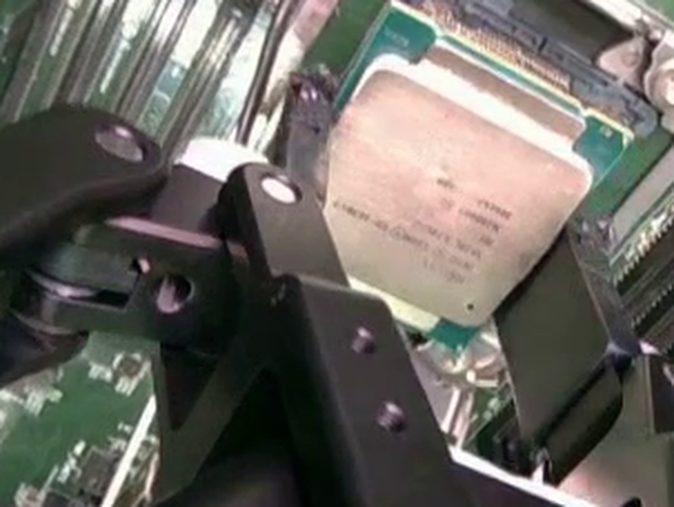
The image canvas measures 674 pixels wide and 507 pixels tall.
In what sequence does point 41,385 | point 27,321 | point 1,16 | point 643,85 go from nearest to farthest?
point 27,321, point 1,16, point 643,85, point 41,385

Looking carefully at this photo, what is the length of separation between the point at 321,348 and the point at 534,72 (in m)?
0.086

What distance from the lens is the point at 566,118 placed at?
0.466 ft

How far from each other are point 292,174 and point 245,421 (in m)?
0.040

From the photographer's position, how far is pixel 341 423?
0.249 ft

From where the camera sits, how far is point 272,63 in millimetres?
155

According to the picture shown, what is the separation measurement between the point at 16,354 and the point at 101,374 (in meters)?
0.099

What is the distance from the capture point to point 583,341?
129 mm

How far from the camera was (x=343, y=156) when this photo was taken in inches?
5.55

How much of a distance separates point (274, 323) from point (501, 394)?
0.115 metres

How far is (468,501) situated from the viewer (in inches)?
2.93

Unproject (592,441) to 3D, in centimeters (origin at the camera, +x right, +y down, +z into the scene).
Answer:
(3.5, 2.6, 11.9)

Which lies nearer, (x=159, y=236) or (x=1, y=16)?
(x=159, y=236)

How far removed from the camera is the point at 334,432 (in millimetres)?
75

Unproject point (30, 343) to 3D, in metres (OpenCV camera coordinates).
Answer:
(-0.036, 0.010, 0.104)

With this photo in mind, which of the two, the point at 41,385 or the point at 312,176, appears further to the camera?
the point at 41,385

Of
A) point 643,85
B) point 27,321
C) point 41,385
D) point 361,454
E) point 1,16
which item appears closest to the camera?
point 361,454

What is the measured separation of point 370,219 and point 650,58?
56 millimetres

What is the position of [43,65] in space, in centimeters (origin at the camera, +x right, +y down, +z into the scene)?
(-5.1, -3.3, 15.6)

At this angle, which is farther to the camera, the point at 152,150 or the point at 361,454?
the point at 152,150

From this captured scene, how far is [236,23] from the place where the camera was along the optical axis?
0.495ft

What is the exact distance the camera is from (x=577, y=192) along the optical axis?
0.462ft
